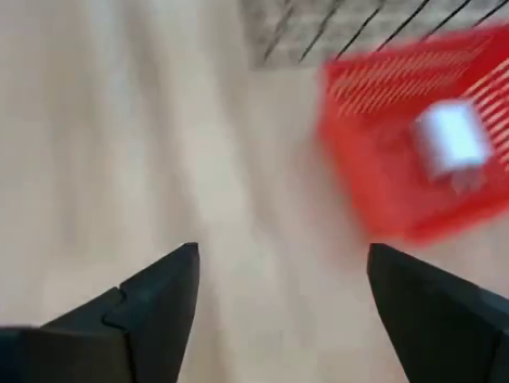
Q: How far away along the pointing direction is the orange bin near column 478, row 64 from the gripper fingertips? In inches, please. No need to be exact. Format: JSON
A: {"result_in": 7}
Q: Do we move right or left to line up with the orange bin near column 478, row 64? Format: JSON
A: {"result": "right"}
